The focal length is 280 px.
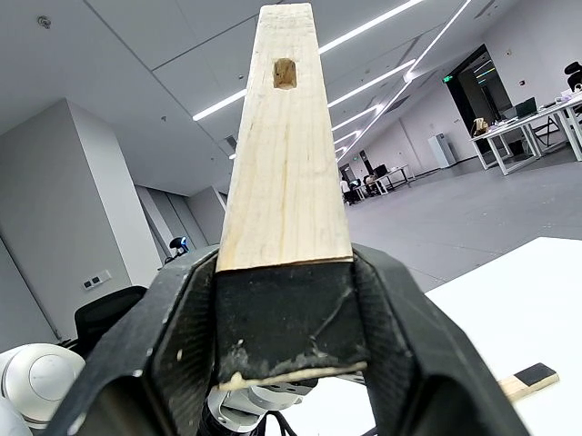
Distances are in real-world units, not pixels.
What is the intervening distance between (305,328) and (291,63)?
11.7 centimetres

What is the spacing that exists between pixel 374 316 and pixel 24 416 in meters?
0.29

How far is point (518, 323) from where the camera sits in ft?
1.41

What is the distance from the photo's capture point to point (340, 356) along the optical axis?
0.07 meters

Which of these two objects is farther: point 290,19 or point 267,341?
point 290,19

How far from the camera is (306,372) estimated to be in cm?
6.7

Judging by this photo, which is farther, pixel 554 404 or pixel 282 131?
pixel 554 404

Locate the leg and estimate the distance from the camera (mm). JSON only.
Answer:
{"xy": [286, 153], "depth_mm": 100}

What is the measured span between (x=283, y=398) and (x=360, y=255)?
0.705 feet

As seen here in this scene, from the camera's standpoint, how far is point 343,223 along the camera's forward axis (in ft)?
0.27

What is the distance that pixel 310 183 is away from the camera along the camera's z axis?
3.60 inches

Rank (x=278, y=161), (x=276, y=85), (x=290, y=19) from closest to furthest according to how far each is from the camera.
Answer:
(x=278, y=161) < (x=276, y=85) < (x=290, y=19)

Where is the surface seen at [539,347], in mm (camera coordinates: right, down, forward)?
(341, 151, 371)

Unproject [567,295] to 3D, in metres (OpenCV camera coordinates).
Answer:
(0.441, 0.094, 0.430)

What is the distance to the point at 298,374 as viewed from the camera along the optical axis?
67 mm

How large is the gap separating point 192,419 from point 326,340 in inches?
1.44

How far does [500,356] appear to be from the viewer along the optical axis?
39.1 centimetres

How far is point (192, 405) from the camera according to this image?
65 mm
